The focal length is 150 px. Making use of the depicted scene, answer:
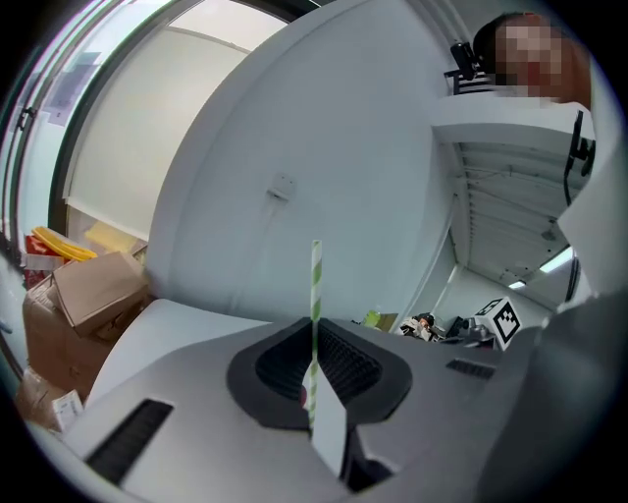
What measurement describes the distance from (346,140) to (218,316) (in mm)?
854

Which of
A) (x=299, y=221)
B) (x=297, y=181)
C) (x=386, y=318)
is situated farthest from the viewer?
(x=386, y=318)

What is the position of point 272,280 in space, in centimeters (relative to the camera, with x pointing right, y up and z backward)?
(-17.5, -12.6, -60.3)

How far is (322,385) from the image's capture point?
0.349 m

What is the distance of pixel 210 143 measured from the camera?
0.336m

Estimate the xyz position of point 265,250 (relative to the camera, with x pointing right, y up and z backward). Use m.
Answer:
(-0.185, 0.002, -0.549)

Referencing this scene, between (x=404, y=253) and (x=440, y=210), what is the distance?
0.810m

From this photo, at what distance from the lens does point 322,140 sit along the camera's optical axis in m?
0.505

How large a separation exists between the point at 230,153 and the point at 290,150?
0.208 meters

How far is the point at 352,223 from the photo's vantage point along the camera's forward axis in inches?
28.18

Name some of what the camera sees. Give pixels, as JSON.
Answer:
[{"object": "green-and-white striped straw", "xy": [315, 286]}]

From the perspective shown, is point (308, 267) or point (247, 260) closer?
point (247, 260)

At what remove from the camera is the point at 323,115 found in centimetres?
46.6

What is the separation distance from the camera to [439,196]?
119.8 cm

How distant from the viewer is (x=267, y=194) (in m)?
0.486

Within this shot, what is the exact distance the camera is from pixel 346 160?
58.5 centimetres

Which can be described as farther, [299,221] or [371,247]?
[371,247]

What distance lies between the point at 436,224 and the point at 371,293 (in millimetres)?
1131
